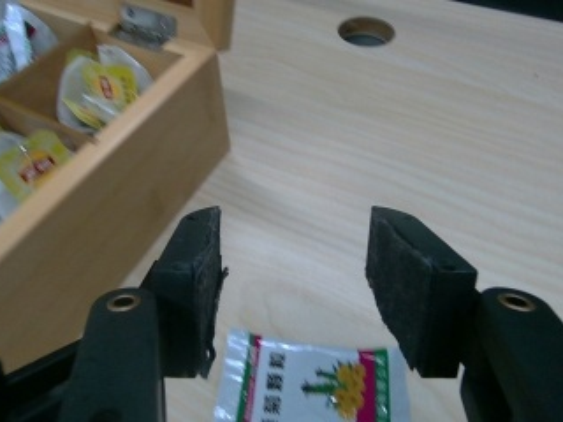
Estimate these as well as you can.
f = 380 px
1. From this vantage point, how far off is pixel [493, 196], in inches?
The camera is 9.3 inches from pixel [493, 196].
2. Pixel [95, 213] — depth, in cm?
16.2 centimeters, roughly.
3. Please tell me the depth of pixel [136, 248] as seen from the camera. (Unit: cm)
20.0 centimeters, roughly.
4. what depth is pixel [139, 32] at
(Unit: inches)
Maybe 8.2 inches.
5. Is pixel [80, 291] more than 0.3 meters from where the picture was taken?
no
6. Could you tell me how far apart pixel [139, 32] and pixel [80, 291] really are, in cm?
About 14.2 centimeters.
